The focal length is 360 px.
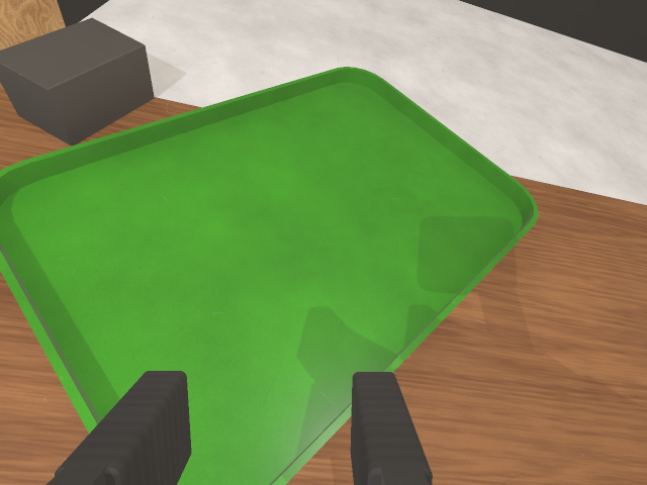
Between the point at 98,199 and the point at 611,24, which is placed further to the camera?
the point at 611,24

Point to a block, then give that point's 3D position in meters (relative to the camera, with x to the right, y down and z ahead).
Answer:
[76, 79], at (-0.135, -0.089, 0.197)

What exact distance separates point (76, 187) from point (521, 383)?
0.857 ft

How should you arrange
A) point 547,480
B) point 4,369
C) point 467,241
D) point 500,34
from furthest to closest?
point 500,34
point 467,241
point 547,480
point 4,369

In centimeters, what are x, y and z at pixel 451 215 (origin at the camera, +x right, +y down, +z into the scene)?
(8.8, -1.8, 25.0)

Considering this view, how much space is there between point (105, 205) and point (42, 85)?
67mm

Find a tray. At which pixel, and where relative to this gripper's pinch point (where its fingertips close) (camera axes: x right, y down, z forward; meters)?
[255, 259], offset (-0.026, -0.027, 0.121)

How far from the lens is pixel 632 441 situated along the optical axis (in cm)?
18.6

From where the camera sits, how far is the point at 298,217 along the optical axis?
8.63 inches

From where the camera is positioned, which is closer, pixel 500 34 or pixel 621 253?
pixel 621 253

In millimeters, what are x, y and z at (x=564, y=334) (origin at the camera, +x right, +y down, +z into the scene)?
(144, 55, 216)

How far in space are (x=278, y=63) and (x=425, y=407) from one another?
0.293 meters

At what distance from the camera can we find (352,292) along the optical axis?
0.197 meters

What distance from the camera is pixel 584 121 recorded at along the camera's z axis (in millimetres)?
383

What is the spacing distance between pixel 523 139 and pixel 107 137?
1.099 ft

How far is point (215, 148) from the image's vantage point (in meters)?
0.238

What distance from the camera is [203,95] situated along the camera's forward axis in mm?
272

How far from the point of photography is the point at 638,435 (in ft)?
0.619

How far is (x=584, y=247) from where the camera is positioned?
26.6 cm
